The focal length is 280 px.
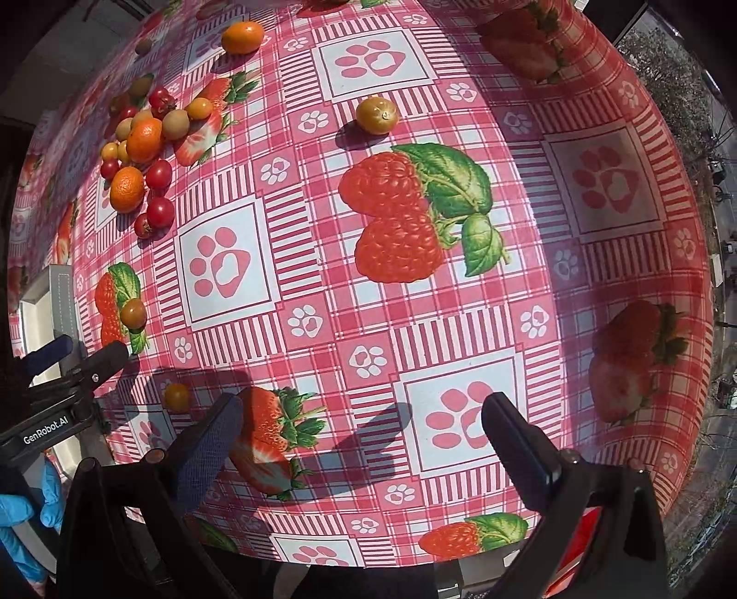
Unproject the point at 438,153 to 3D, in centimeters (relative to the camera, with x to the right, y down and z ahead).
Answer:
(4.4, -9.2, 14.0)

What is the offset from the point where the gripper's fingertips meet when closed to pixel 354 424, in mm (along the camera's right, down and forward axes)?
(-5, 28, 29)

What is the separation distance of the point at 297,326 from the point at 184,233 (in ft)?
0.35

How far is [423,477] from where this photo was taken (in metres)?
0.16

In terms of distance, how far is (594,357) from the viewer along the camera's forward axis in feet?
0.44

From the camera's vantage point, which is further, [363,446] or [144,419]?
[144,419]

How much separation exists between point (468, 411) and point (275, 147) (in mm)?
201

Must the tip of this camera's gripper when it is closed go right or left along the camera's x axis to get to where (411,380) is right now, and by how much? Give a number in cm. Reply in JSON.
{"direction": "right", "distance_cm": 2.6}

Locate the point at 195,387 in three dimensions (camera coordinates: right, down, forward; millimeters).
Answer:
(-119, 52, 173)

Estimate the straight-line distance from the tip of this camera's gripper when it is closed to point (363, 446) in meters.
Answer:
0.05

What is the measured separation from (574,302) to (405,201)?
118mm

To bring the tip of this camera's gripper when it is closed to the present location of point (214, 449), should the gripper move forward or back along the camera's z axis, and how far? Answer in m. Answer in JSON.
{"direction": "back", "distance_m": 0.049}

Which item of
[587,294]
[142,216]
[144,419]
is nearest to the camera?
[587,294]

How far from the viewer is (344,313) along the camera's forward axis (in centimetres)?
15.4

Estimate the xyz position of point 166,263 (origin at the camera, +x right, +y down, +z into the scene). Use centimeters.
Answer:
(-14.2, -3.7, 16.9)

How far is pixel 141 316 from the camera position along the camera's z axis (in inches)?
6.48

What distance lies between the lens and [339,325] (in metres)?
0.15

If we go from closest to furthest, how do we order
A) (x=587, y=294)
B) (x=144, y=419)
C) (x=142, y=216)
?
(x=587, y=294) → (x=142, y=216) → (x=144, y=419)

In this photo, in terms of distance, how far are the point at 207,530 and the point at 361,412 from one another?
21.3cm

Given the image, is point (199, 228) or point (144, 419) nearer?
point (199, 228)

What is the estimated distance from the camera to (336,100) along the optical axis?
14.5cm

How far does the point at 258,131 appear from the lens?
0.15 m

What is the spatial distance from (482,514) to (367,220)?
0.21m

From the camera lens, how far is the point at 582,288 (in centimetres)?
13.3

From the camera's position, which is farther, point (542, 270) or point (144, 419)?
point (144, 419)

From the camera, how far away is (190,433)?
0.250 feet

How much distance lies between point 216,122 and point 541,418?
30.2 centimetres
